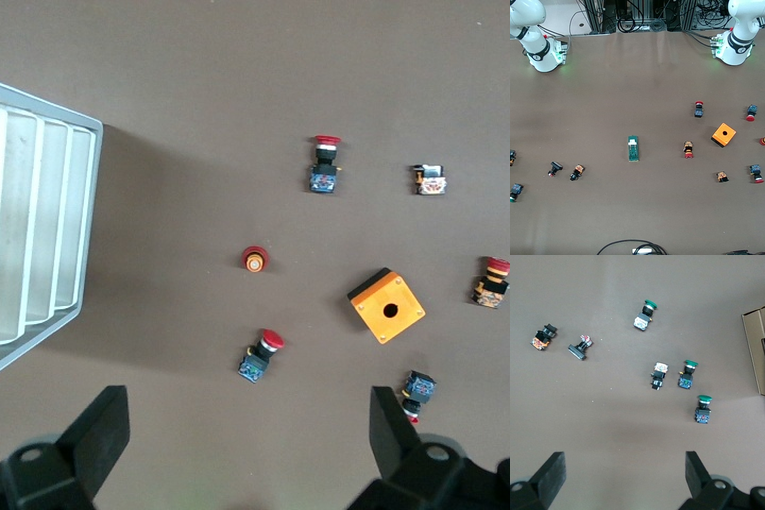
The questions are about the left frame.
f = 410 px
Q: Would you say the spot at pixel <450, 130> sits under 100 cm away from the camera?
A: Yes.
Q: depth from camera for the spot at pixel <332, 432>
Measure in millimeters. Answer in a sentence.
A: The range from the camera to the spot at pixel <332, 432> is 679 mm.
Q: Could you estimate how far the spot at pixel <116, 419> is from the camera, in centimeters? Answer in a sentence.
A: The z-distance from the camera to the spot at pixel <116, 419> is 14.5 cm.
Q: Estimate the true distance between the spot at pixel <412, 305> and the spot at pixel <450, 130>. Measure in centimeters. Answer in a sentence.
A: In the real scene, the spot at pixel <412, 305> and the spot at pixel <450, 130> are separated by 26.5 cm, point to point.
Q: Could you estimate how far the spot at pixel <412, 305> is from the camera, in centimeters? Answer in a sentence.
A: The z-distance from the camera to the spot at pixel <412, 305> is 57.2 cm.
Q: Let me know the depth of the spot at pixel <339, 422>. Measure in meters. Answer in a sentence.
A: The spot at pixel <339, 422> is at a depth of 0.675 m.
